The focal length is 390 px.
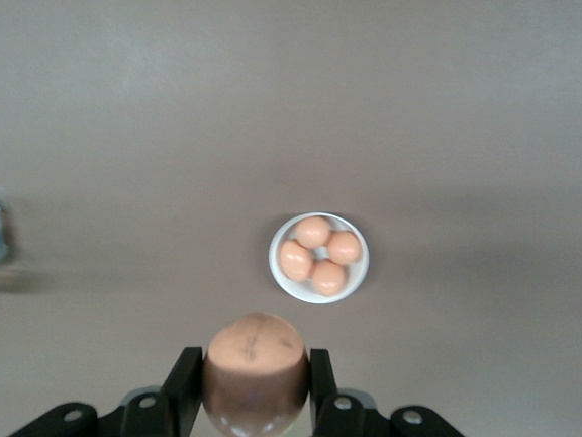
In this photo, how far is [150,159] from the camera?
50.5 cm

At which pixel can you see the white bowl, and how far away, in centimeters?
[281, 283], 49.9 centimeters

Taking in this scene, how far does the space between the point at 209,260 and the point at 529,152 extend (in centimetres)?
43.3

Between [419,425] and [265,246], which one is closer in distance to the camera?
[419,425]

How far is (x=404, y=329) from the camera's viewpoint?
555mm

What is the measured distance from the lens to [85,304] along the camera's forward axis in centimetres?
56.6

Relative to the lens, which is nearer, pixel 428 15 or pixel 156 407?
pixel 156 407

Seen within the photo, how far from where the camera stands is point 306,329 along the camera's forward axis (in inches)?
22.12

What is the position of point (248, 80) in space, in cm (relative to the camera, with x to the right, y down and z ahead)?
(-5.2, -16.7, 47.5)

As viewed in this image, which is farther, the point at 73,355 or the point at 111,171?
the point at 73,355

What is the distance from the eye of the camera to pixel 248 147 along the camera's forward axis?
0.496 m

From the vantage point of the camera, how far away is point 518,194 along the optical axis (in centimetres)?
49.8

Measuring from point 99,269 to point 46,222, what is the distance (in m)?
0.096

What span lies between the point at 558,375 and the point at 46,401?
789 mm

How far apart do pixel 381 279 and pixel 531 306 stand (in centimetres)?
21.1

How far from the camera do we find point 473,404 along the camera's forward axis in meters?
0.584

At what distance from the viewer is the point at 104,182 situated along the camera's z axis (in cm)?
51.6

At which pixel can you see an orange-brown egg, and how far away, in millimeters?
(257, 373), 139 millimeters

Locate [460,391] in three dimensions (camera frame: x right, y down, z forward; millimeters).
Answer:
(253, 259, 579)
